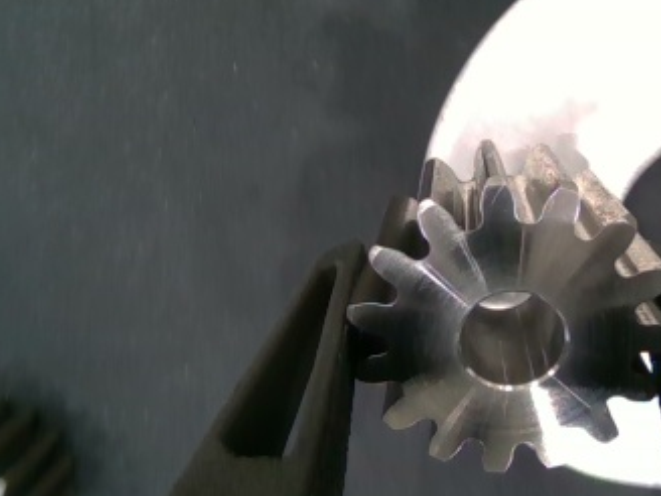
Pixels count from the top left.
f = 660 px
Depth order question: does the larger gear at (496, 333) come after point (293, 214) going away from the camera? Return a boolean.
False
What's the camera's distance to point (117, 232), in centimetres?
17 centimetres.
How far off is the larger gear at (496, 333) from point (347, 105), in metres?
0.07 metres.
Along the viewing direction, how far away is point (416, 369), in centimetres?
10 centimetres.
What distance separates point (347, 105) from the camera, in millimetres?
157 millimetres.
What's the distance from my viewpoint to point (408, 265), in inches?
4 inches.
